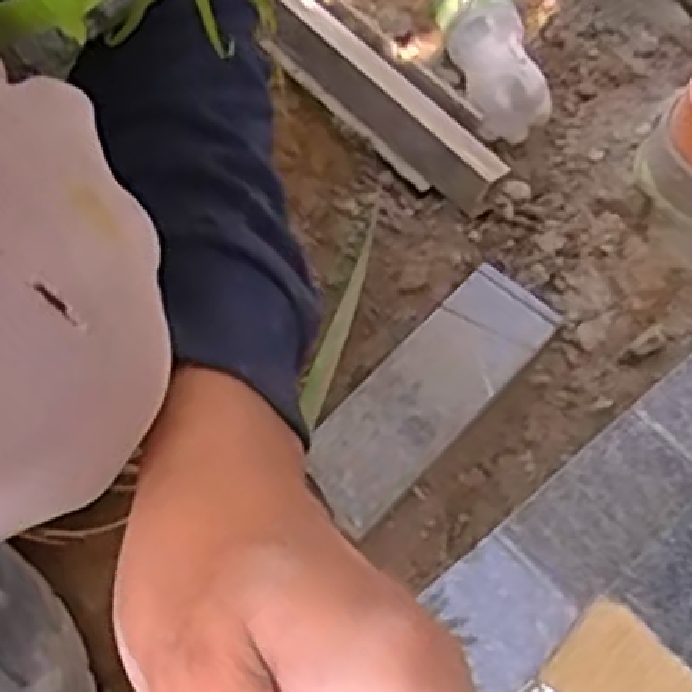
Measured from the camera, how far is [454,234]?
0.778 m

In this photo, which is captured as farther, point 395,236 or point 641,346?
point 395,236

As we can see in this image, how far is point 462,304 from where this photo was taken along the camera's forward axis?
0.733 m

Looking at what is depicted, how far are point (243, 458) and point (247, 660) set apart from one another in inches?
2.24

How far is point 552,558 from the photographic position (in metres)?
0.556

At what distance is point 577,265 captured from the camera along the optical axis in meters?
0.747

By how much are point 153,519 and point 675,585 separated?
0.369m

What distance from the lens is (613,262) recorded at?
2.479ft

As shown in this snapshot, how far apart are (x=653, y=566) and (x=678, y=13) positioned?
19.29 inches

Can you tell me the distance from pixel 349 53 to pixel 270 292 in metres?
0.519

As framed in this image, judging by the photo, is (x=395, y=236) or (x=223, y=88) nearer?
(x=223, y=88)

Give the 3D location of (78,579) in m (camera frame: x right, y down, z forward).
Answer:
(-0.159, 0.138, 0.631)

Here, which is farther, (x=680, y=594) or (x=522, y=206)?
(x=522, y=206)

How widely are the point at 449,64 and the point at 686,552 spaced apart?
466 mm

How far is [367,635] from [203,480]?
0.062 metres

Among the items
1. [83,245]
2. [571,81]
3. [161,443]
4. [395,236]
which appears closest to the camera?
[83,245]

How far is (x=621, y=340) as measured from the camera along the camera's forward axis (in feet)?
2.332

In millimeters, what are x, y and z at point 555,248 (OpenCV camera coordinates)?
(147, -68, 761)

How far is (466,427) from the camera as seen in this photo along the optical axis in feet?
2.337

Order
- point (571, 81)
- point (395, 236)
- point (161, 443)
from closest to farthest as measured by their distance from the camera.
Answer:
point (161, 443)
point (395, 236)
point (571, 81)

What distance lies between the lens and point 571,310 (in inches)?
28.53

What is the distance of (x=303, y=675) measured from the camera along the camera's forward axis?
234 mm

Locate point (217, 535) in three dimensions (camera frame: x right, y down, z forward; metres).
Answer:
(-0.030, 0.045, 0.252)
